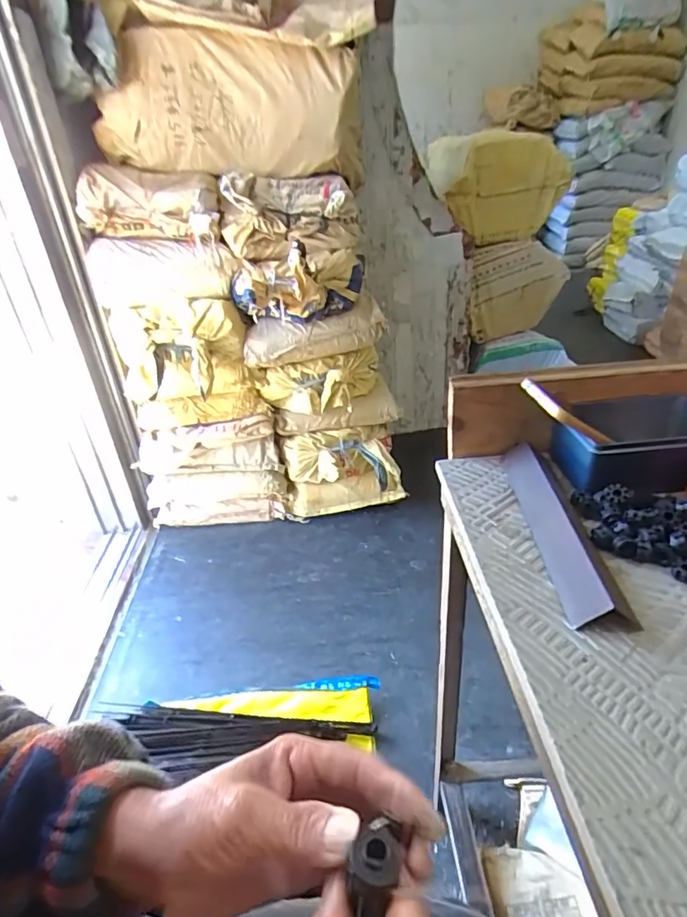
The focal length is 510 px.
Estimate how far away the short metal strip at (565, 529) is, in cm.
46.8
